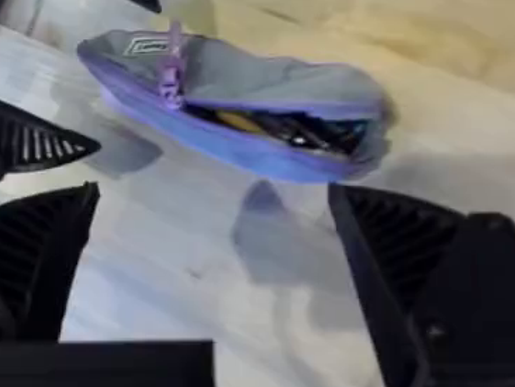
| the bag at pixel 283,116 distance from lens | 0.31 m |
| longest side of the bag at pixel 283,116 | 0.21 m |
